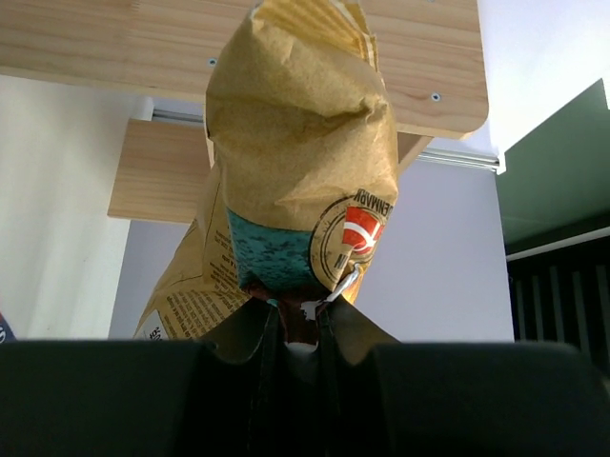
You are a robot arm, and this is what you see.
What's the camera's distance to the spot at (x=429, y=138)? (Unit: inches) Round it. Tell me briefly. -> Looks like 15 inches.
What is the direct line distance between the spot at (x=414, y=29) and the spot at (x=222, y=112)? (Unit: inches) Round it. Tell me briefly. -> Looks like 14 inches.
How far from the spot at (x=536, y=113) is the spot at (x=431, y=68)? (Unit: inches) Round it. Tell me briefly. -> That's roughly 26 inches.
